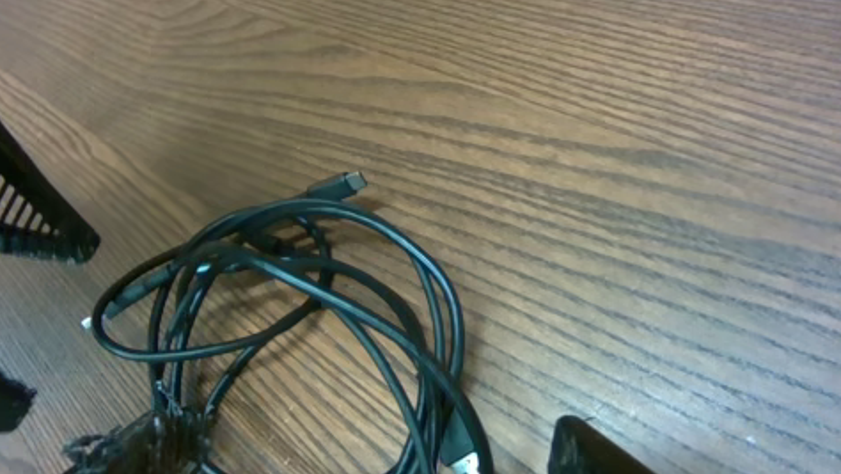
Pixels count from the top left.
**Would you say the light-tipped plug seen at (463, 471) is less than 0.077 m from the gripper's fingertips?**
No

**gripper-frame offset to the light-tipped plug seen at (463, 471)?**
Right by 0.032 m, down by 0.094 m, forward by 0.083 m

